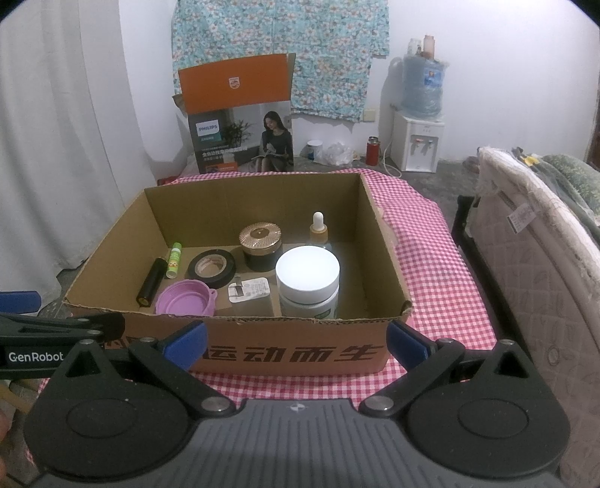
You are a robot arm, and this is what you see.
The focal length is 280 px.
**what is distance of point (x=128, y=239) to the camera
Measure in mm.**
Close to 315 mm.

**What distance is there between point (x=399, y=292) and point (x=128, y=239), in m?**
Around 0.320 m.

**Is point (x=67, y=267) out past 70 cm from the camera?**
yes

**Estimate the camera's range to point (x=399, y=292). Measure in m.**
That's 0.200 m.

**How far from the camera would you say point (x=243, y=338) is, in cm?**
The depth is 20.4 cm.

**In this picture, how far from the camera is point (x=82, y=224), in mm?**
Roughly 1066 mm from the viewpoint.

